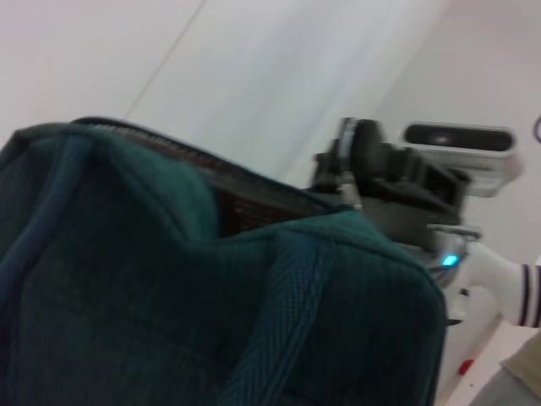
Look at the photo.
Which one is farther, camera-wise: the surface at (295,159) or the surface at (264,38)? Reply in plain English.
The farther one is the surface at (295,159).
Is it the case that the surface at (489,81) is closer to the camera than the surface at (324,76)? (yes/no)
no
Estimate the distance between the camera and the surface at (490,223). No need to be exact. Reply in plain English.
Maybe 1.6 m.
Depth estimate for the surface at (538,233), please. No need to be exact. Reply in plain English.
1.6 m from the camera.
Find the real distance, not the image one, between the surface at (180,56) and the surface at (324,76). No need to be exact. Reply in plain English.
About 0.5 m, straight-line.
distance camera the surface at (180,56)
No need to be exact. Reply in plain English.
Around 0.7 m.
